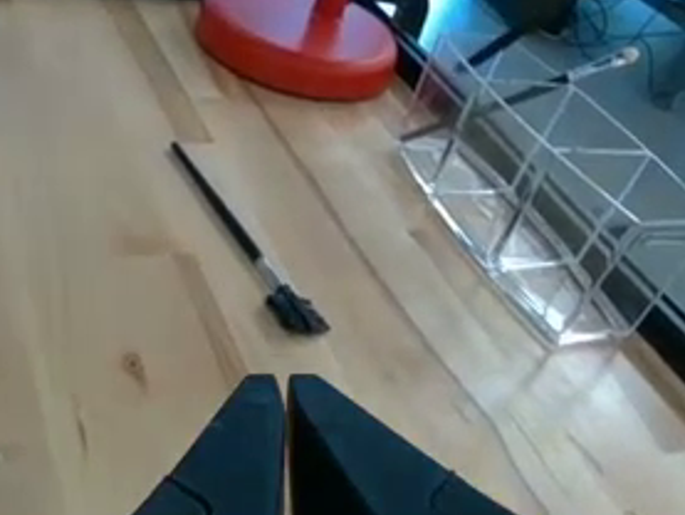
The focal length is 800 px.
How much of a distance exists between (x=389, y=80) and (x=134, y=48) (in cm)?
18.4

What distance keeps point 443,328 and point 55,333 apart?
18.7 cm

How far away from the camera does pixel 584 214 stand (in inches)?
19.21

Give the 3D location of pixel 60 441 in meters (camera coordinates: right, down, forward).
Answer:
(-0.102, 0.066, 0.277)

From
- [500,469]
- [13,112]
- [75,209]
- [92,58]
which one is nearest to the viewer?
[500,469]

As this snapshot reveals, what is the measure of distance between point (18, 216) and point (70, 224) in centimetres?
2.4

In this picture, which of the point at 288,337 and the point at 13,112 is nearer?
the point at 288,337

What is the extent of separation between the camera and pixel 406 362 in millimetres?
374

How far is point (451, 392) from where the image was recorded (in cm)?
36.7

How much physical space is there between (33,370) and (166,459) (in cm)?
6.4

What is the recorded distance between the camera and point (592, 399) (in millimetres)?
395

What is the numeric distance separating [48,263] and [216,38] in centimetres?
25.6

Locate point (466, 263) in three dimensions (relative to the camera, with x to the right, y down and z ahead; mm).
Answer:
(65, 4, 452)

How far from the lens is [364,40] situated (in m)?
0.59

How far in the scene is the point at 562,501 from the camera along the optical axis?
33.9cm

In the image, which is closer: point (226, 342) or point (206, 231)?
point (226, 342)

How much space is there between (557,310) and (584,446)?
92 mm

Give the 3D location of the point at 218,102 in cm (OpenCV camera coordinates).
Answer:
(-7.9, -9.8, 50.5)

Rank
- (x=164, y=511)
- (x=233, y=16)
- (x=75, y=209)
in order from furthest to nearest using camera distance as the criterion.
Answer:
(x=233, y=16)
(x=75, y=209)
(x=164, y=511)

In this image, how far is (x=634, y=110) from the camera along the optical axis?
10.301ft

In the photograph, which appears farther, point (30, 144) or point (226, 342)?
point (30, 144)

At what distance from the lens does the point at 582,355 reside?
421mm

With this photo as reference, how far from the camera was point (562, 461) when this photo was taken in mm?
358
